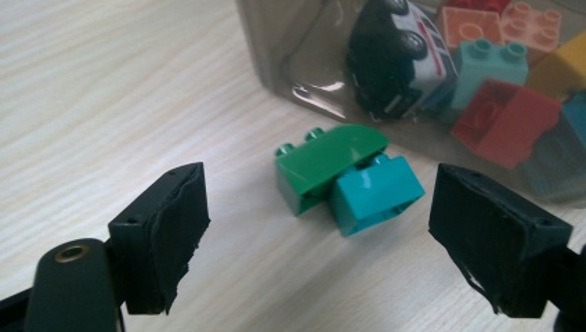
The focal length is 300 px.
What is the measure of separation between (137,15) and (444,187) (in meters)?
0.225

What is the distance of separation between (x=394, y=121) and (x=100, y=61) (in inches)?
7.28

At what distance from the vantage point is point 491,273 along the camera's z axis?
7.4cm

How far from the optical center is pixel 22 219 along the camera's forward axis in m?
0.147

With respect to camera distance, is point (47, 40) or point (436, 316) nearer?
point (436, 316)

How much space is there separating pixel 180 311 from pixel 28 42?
8.01 inches

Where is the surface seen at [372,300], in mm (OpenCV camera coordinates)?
(35, 60, 133)

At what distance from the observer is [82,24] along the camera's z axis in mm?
205

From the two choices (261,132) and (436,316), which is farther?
(261,132)

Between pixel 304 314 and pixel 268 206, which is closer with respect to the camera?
pixel 304 314

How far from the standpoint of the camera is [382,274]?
13.8 centimetres

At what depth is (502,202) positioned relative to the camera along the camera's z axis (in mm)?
72

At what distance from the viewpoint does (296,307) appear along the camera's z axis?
131 millimetres

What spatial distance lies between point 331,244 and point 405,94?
0.078 meters

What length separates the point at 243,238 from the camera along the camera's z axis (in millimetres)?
144

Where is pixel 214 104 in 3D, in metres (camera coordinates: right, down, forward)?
(-0.046, -0.036, 0.177)

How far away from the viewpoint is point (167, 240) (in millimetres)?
73

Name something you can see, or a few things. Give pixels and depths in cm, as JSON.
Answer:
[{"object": "toy car", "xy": [397, 56], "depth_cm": 13.6}, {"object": "green brick", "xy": [325, 162], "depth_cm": 12.7}, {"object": "teal brick", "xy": [376, 192], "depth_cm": 12.1}]
